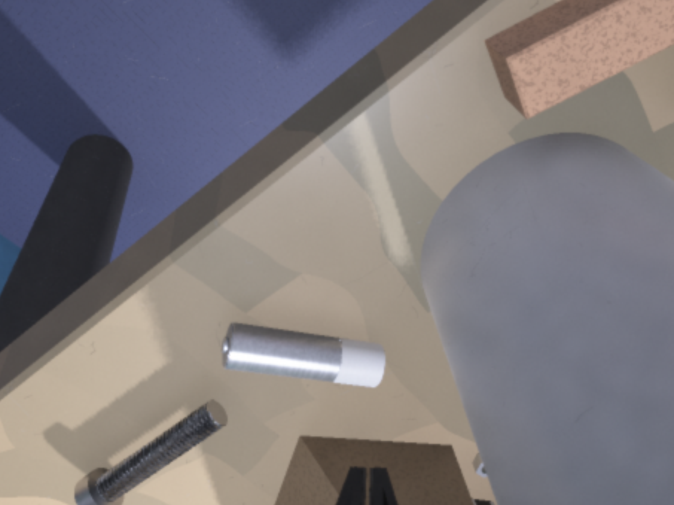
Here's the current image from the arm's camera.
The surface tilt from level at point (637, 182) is 87°.
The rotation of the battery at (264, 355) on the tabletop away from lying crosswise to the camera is 18°.
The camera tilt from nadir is 35°.
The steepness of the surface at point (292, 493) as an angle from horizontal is 66°.
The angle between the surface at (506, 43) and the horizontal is 90°.
